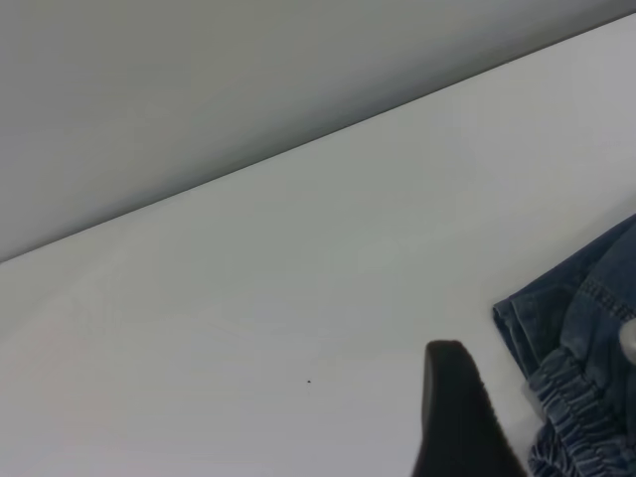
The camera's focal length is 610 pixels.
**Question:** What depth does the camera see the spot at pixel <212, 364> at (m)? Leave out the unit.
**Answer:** 0.550

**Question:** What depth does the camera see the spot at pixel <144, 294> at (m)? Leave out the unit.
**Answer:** 0.606

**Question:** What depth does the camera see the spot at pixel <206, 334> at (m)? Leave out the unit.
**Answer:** 0.563

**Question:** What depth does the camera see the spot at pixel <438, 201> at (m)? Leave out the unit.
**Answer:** 0.520

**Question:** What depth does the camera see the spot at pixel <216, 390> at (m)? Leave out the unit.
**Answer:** 0.539

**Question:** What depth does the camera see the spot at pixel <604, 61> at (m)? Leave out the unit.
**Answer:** 0.489

